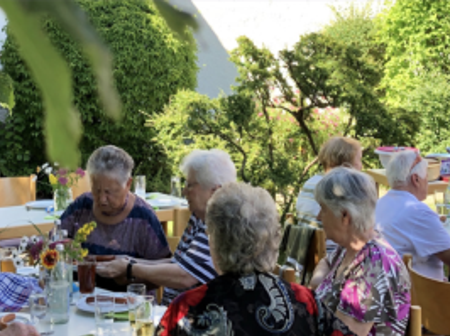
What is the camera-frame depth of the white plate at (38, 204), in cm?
554.3
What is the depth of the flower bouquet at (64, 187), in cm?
511.1
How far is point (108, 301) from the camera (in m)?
3.141
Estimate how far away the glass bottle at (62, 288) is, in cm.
302.3
